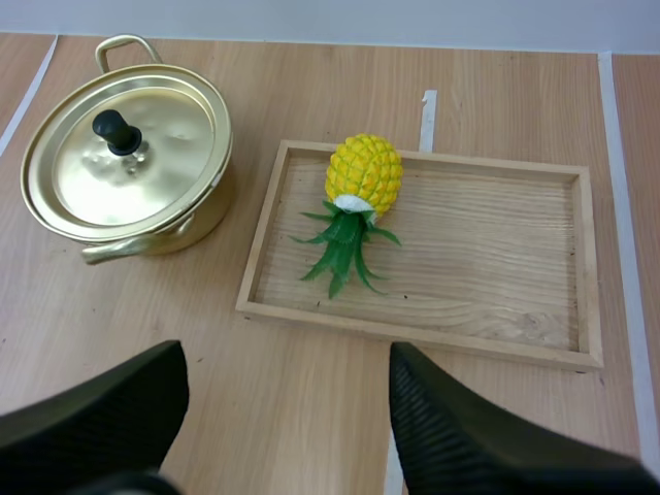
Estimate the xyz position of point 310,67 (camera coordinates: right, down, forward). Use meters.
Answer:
(-0.023, -0.197, 0.425)

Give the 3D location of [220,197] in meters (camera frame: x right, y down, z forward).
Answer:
(-0.095, -0.046, 0.337)

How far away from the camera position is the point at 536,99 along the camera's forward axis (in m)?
0.379

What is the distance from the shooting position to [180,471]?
0.950 ft

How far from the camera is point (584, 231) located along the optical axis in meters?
0.301

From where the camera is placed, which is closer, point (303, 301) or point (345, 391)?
point (345, 391)

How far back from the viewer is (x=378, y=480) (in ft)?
0.901

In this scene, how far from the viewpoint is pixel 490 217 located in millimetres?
330

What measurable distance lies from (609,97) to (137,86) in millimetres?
430

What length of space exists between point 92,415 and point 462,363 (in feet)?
0.880

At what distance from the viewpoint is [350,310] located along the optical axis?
313 mm

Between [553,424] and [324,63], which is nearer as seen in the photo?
[553,424]

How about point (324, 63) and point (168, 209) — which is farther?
point (324, 63)

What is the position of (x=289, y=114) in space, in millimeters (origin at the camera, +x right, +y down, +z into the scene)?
(-44, -139, 404)

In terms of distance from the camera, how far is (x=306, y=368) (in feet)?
1.012

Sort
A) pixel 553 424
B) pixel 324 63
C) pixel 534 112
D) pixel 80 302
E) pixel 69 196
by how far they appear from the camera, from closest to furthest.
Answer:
1. pixel 553 424
2. pixel 69 196
3. pixel 80 302
4. pixel 534 112
5. pixel 324 63

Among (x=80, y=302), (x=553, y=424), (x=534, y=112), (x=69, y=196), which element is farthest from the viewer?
(x=534, y=112)

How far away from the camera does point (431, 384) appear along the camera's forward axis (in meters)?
0.087

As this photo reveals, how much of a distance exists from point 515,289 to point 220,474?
259 millimetres

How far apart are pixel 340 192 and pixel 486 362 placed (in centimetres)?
16.6

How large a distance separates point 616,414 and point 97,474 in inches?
12.57

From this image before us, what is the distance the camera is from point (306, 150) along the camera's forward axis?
14.11 inches

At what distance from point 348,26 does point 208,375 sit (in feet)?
1.196
